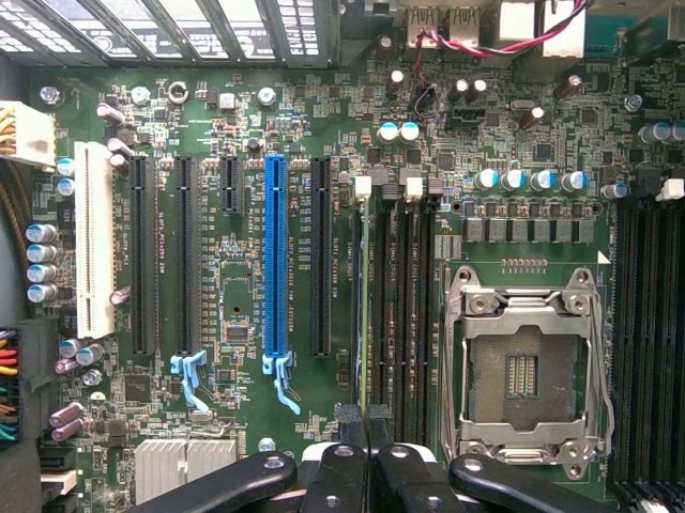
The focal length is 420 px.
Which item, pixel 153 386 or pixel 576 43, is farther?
pixel 153 386

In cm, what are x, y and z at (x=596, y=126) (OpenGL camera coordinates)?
(12.1, 6.4, -19.8)

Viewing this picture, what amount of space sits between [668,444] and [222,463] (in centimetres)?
21.4

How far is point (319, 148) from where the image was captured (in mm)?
197

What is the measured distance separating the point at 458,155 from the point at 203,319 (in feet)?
0.470

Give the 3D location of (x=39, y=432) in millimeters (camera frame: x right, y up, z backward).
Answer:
(-133, -75, -183)

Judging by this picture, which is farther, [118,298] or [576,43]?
[118,298]

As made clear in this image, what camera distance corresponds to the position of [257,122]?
19.6 cm

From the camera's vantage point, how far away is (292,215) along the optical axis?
0.651 feet

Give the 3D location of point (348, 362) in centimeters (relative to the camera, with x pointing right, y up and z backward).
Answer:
(0.3, -4.8, -20.1)

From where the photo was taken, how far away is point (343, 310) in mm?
200

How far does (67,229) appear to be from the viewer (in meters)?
0.197

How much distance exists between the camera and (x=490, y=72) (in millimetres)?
196

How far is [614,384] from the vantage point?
7.92 inches

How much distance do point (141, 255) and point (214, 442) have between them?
0.094 m

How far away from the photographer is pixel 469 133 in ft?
0.649

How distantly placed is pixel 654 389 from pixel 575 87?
0.149m

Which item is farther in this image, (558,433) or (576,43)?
(558,433)

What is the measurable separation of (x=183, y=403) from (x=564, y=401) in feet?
0.600

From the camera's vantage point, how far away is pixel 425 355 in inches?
7.84

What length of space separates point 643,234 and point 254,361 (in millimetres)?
195
